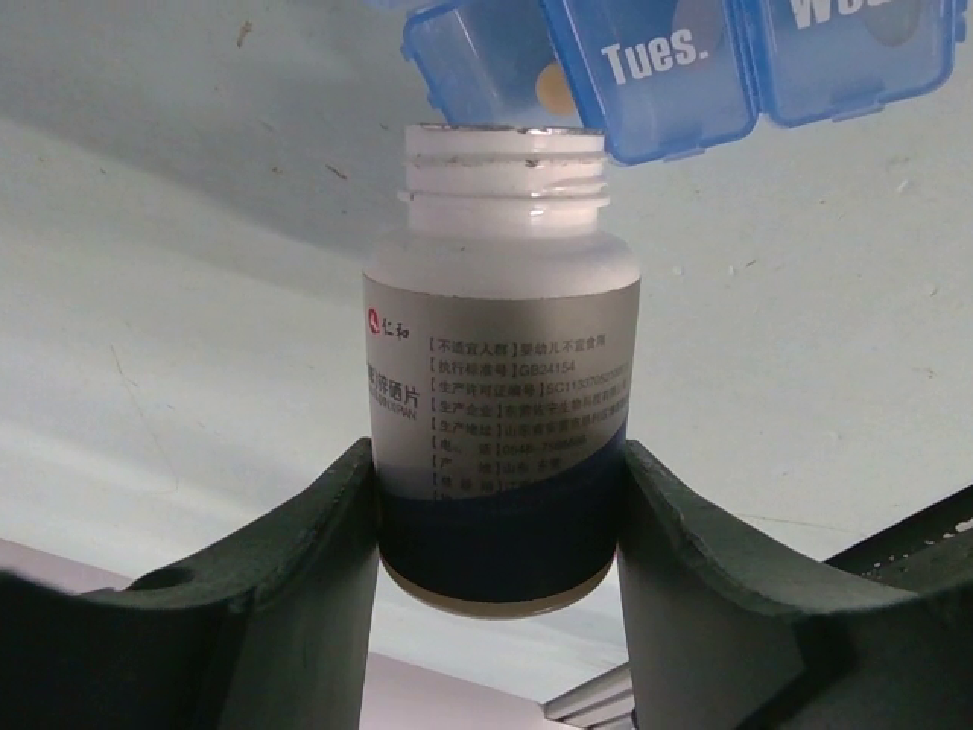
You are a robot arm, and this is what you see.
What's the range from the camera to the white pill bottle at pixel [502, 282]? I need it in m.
0.100m.

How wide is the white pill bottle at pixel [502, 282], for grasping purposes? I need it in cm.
4.6cm.

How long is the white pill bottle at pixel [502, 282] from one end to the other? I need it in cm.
8.4cm.

